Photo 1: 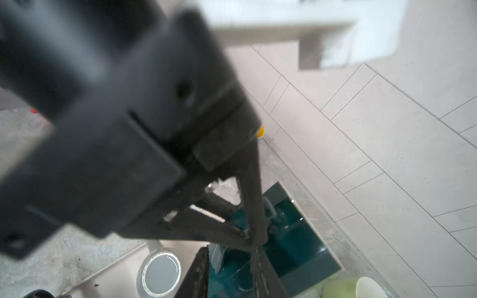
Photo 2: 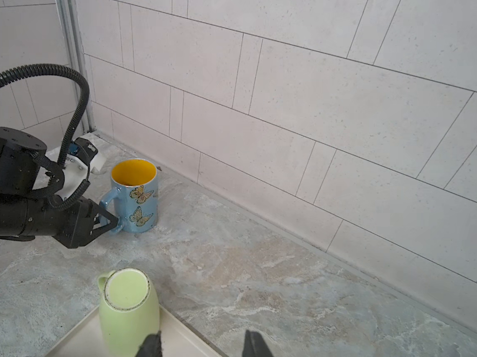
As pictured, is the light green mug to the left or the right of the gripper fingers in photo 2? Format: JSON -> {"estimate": "left"}
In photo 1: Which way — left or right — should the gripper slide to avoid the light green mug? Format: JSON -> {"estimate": "left"}
